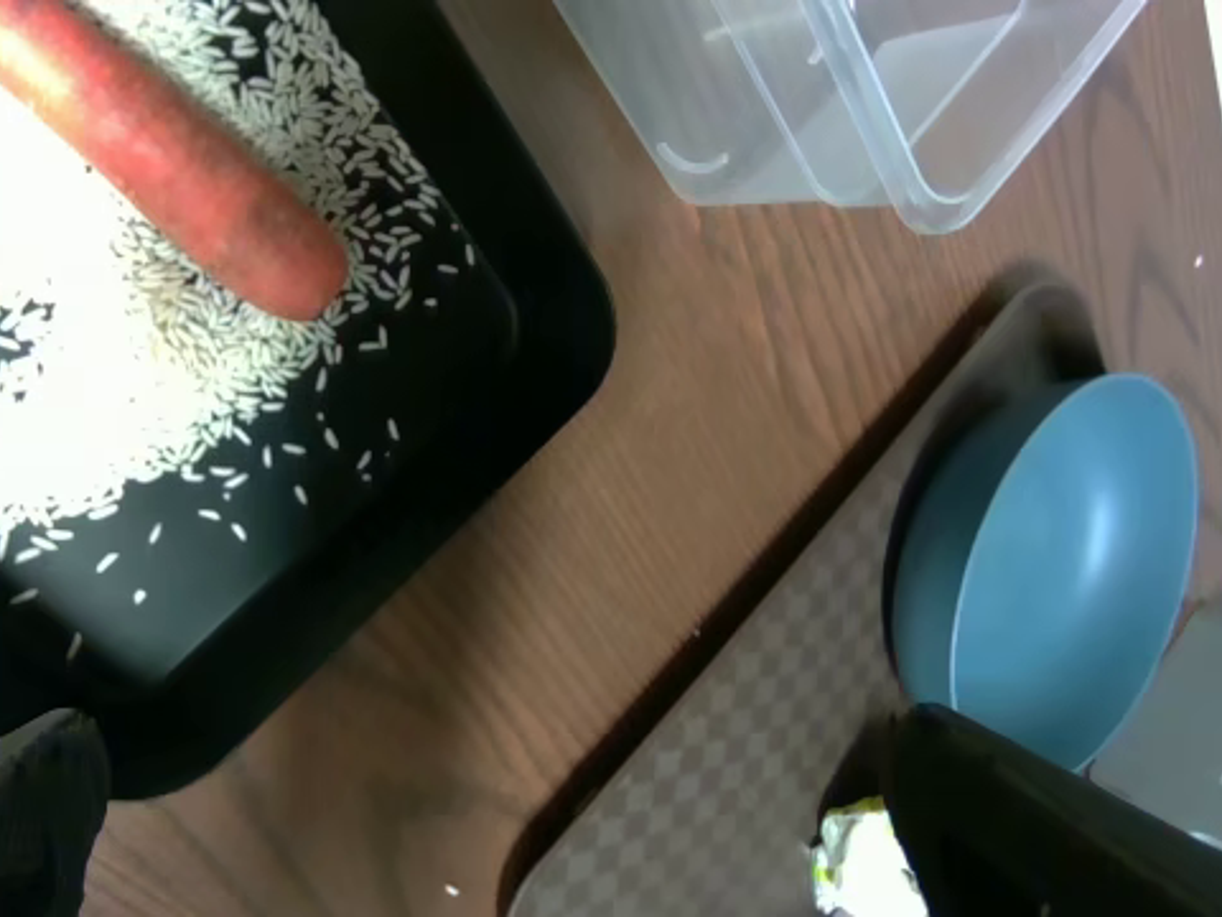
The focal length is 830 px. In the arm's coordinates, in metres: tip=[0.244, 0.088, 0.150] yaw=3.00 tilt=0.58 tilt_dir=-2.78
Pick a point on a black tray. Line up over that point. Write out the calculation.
Black tray: pixel (189, 666)
Where the gripper would land: (214, 486)
Gap right in the image ≈ -0.010 m
Gap up in the image ≈ -0.051 m
Image right, in the arm's axes = (cos(yaw), sin(yaw)) = (cos(3.00), sin(3.00)) = (-0.990, 0.141)
Image up, in the arm's axes = (-sin(yaw), cos(yaw)) = (-0.141, -0.990)
Move = gap right × image right + gap up × image up = -0.010 × (-0.990, 0.141) + (-0.051) × (-0.141, -0.990) = (0.017, 0.049) m
Goal = tip + move = (0.244, 0.088) + (0.017, 0.049) = (0.261, 0.137) m
Distance to move = √(0.017² + 0.049²) = 0.052 m
Lined up already (within 0.02 m)? 0.052 ≥ 0.02, so no
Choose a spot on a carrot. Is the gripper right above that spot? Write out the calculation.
Carrot: pixel (154, 141)
Where the gripper would land: (214, 486)
Gap right in the image ≈ -0.013 m
Gap up in the image ≈ 0.086 m
Image right, in the arm's axes = (cos(yaw), sin(yaw)) = (cos(3.00), sin(3.00)) = (-0.990, 0.141)
Image up, in the arm's axes = (-sin(yaw), cos(yaw)) = (-0.141, -0.990)
Move = gap right × image right + gap up × image up = -0.013 × (-0.990, 0.141) + 0.086 × (-0.141, -0.990) = (0.001, -0.087) m
Goal = tip + move = (0.244, 0.088) + (0.001, -0.087) = (0.245, 0.001) m
Distance to move = √(0.001² + (-0.087)²) = 0.087 m
Lined up (within 0.02 m)? 0.087 ≥ 0.02, so no
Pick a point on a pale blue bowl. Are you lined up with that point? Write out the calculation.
Pale blue bowl: pixel (1055, 523)
Where the gripper would land: (214, 486)
Gap right in the image ≈ 0.415 m
Gap up in the image ≈ -0.060 m
Image right, in the arm's axes = (cos(yaw), sin(yaw)) = (cos(3.00), sin(3.00)) = (-0.990, 0.141)
Image up, in the arm's axes = (-sin(yaw), cos(yaw)) = (-0.141, -0.990)
Move = gap right × image right + gap up × image up = 0.415 × (-0.990, 0.141) + (-0.060) × (-0.141, -0.990) = (-0.402, 0.118) m
Goal = tip + move = (0.244, 0.088) + (-0.402, 0.118) = (-0.158, 0.206) m
Distance to move = √((-0.402)² + 0.118²) = 0.419 m
Lined up (within 0.02 m)? 0.419 ≥ 0.02, so no
